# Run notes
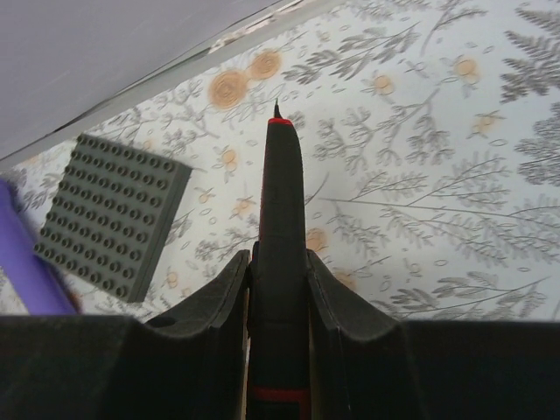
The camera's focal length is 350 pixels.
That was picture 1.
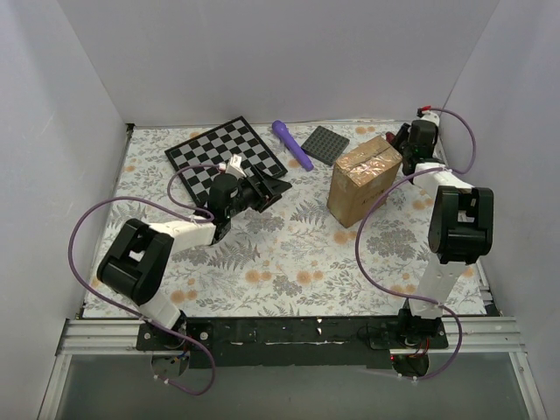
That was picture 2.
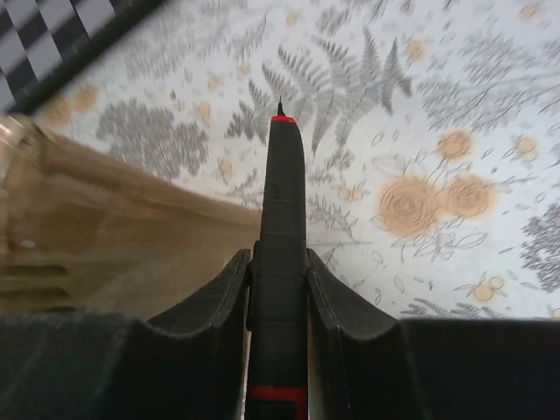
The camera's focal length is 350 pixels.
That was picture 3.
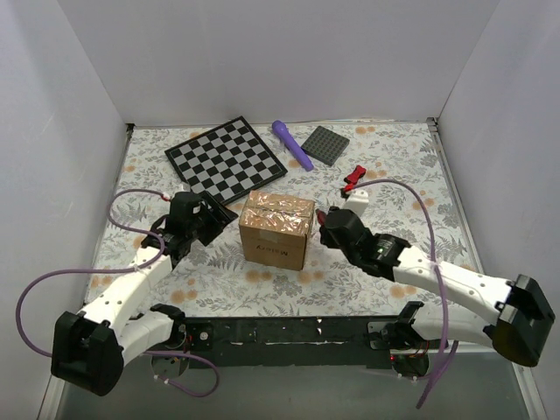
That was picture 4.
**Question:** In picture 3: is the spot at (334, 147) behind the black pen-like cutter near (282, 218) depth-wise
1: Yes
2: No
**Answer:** 1

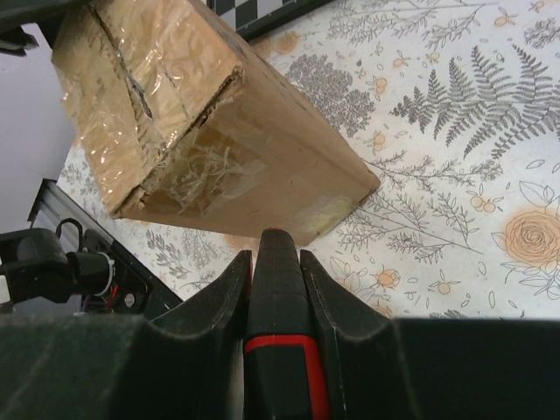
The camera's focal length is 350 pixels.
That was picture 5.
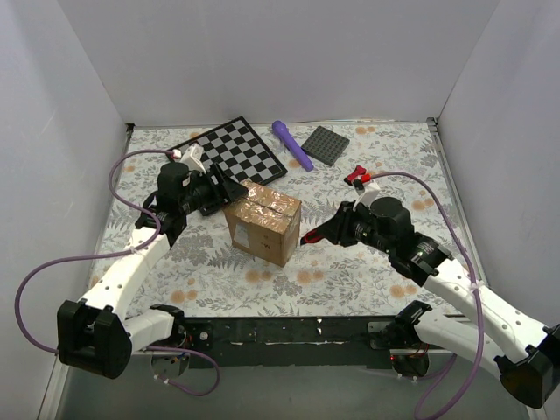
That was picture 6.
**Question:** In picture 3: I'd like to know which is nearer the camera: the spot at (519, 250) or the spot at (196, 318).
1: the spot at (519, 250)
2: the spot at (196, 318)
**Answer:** 2

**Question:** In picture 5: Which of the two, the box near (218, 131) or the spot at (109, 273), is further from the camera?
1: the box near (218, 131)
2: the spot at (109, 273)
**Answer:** 2

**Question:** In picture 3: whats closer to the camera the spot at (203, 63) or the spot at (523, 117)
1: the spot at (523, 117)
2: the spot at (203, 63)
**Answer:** 1

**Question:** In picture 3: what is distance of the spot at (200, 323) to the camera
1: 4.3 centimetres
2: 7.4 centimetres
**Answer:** 2

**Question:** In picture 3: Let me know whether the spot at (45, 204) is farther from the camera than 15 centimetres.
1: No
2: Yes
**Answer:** 1

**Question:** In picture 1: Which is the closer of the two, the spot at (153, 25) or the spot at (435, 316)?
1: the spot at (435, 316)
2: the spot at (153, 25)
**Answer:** 1

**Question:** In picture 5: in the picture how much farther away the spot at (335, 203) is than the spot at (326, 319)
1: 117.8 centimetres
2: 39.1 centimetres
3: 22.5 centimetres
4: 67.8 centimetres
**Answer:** 3

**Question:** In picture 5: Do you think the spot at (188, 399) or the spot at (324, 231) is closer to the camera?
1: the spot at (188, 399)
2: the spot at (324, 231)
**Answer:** 1

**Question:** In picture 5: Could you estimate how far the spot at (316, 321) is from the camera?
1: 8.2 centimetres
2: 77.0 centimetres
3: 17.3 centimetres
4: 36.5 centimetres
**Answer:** 1

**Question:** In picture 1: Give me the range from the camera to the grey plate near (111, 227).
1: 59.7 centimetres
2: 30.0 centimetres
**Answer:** 2

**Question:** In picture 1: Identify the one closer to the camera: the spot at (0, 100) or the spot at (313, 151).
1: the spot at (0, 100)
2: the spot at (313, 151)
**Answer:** 2

